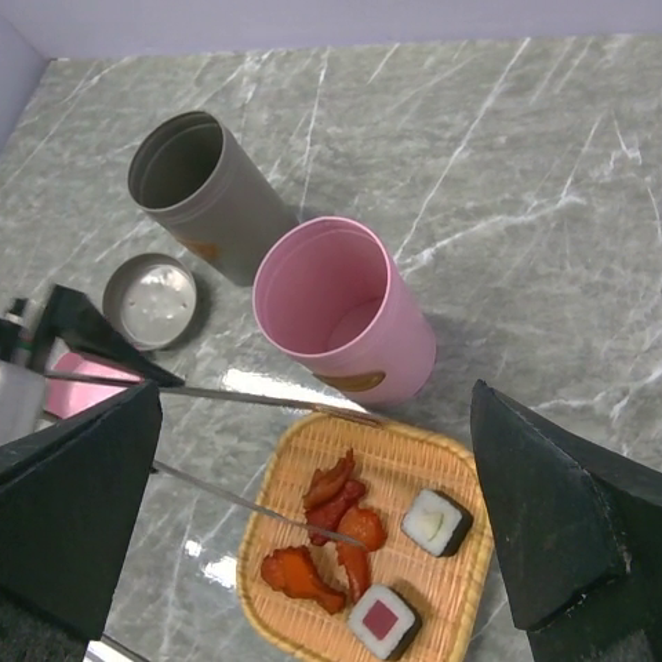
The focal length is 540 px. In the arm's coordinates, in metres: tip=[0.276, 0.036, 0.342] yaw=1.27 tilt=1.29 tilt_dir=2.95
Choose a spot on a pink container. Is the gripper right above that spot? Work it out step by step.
Pink container: at (335, 304)
Where the gripper would land: (475, 500)
Gap right in the picture ≈ -0.106 m
Gap up in the picture ≈ 0.176 m
Picture right, in the arm's axes = (cos(yaw), sin(yaw)) = (cos(1.27), sin(1.27)) = (0.296, 0.955)
Picture up, in the arm's axes = (-sin(yaw), cos(yaw)) = (-0.955, 0.296)
Move = gap right × picture right + gap up × picture up = -0.106 × (0.296, 0.955) + 0.176 × (-0.955, 0.296) = (-0.199, -0.049) m
Target = tip + move = (0.276, 0.036) + (-0.199, -0.049) = (0.077, -0.013) m
Length of the move = √((-0.199)² + (-0.049)²) = 0.205 m
Lined up (within 0.02 m)? 0.205 ≥ 0.02, so no
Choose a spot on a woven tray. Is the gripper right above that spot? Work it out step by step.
Woven tray: at (402, 461)
Where the gripper would land: (475, 500)
Gap right in the picture ≈ -0.055 m
Gap up in the picture ≈ 0.032 m
Picture right, in the arm's axes = (cos(yaw), sin(yaw)) = (cos(1.27), sin(1.27)) = (0.296, 0.955)
Picture up, in the arm's axes = (-sin(yaw), cos(yaw)) = (-0.955, 0.296)
Move = gap right × picture right + gap up × picture up = -0.055 × (0.296, 0.955) + 0.032 × (-0.955, 0.296) = (-0.047, -0.043) m
Target = tip + move = (0.276, 0.036) + (-0.047, -0.043) = (0.229, -0.007) m
Length of the move = √((-0.047)² + (-0.043)²) = 0.064 m
Lined up (within 0.02 m)? 0.064 ≥ 0.02, so no
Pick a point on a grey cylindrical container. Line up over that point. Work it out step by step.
Grey cylindrical container: at (246, 214)
Where the gripper would land: (475, 500)
Gap right in the picture ≈ -0.171 m
Gap up in the picture ≈ 0.250 m
Picture right, in the arm's axes = (cos(yaw), sin(yaw)) = (cos(1.27), sin(1.27)) = (0.296, 0.955)
Picture up, in the arm's axes = (-sin(yaw), cos(yaw)) = (-0.955, 0.296)
Move = gap right × picture right + gap up × picture up = -0.171 × (0.296, 0.955) + 0.250 × (-0.955, 0.296) = (-0.289, -0.089) m
Target = tip + move = (0.276, 0.036) + (-0.289, -0.089) = (-0.013, -0.053) m
Length of the move = √((-0.289)² + (-0.089)²) = 0.302 m
Lined up before moving (within 0.02 m)? 0.302 ≥ 0.02, so no
